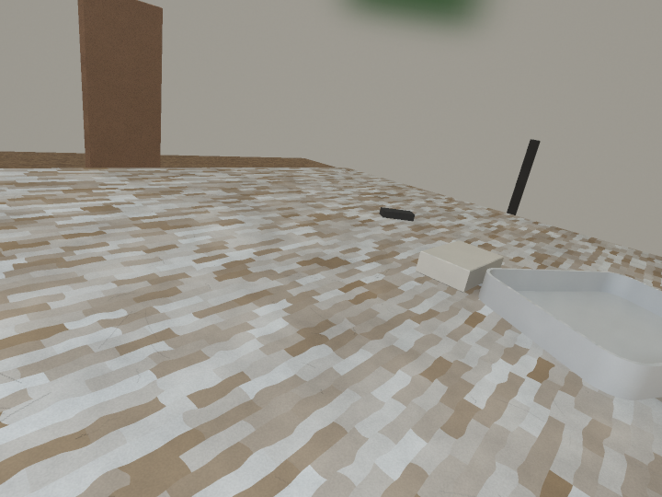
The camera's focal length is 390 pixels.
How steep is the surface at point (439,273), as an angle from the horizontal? 90 degrees
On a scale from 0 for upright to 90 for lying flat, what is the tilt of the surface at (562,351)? 0 degrees
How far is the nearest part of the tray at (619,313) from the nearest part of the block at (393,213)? 221 mm
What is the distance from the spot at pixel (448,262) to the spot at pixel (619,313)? 163 mm
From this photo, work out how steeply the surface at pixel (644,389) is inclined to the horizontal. 90 degrees
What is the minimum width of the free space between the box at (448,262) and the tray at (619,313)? 9 mm
